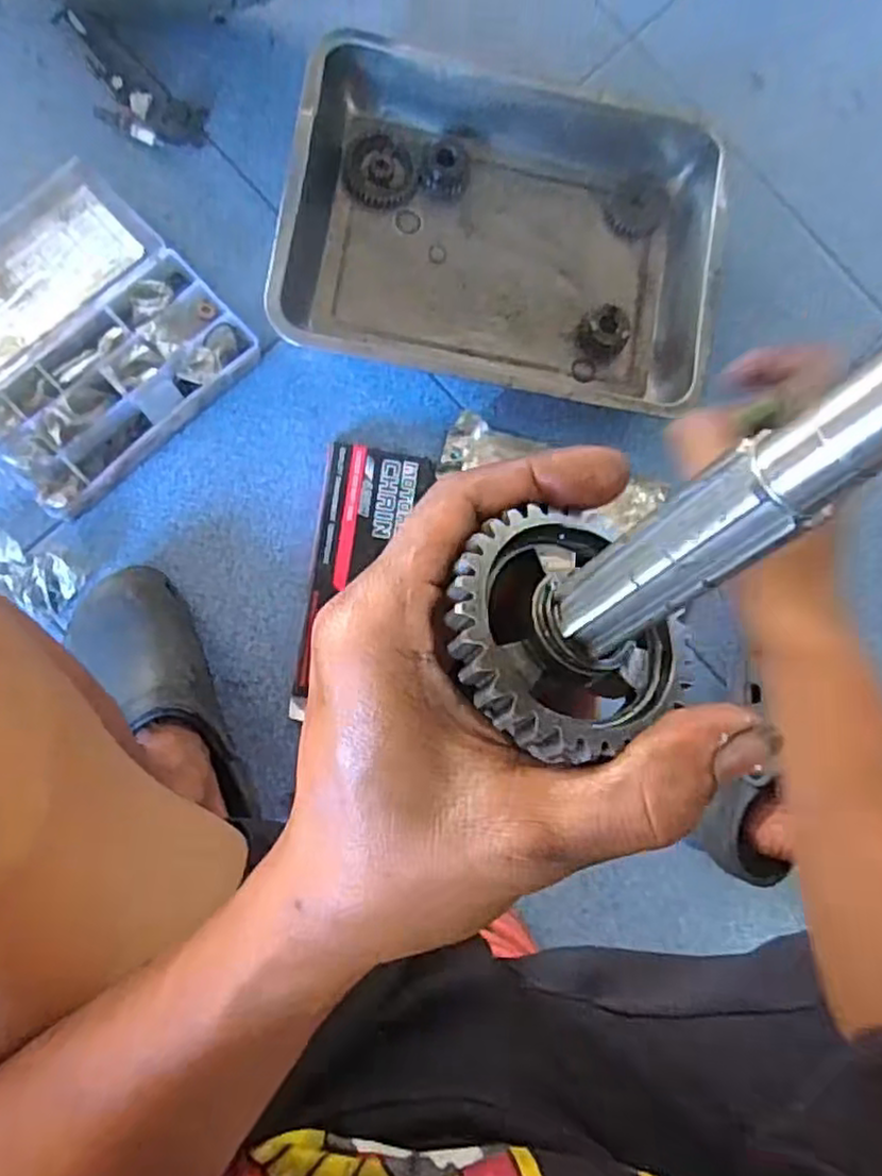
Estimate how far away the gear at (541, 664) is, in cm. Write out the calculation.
Endpoints: (472, 534), (634, 737)
True size ~ 6.2 cm
Size in the image = sqrt((634 - 472)**2 + (737 - 534)**2) = 260 px
Focal length ~ 740 px
Depth = focal length * true size / size in the image = 740 * 6.2 / 260 = 17.6 cm
